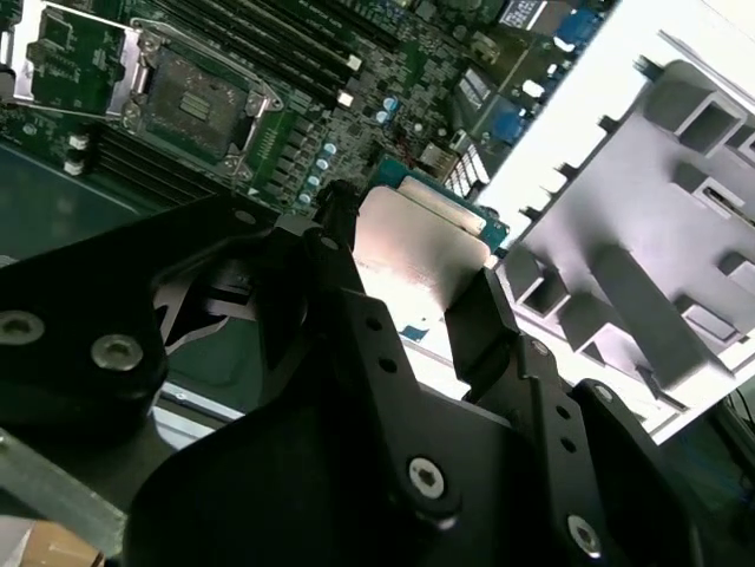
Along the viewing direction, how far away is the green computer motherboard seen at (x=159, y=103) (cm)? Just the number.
30.9
